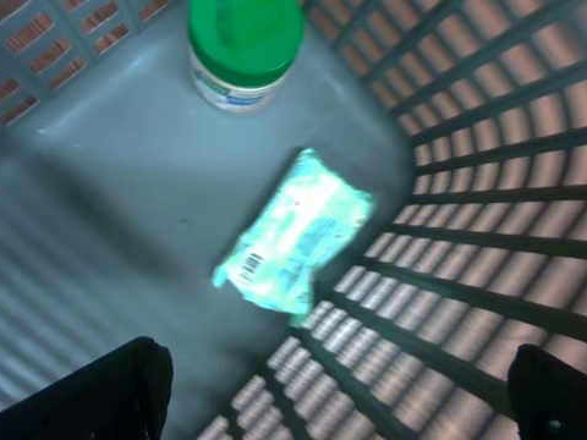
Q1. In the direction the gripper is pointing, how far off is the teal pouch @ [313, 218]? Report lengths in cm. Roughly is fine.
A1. In the pointing direction, the distance still to close between the jaws and the teal pouch @ [313, 218] is 20 cm.

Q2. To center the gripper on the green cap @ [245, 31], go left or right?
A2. To line up with the green cap @ [245, 31], the gripper must shift left.

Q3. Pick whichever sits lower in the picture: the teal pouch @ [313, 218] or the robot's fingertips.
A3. The robot's fingertips are lower in the picture.

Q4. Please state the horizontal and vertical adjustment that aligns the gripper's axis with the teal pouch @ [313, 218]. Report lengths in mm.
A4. To line the gripper up with the teal pouch @ [313, 218] in its own frame, it should move 15 mm left and 56 mm down.

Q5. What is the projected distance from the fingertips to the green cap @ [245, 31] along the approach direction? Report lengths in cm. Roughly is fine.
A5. The approach-axis offset between the TCP and the green cap @ [245, 31] is 18 cm.

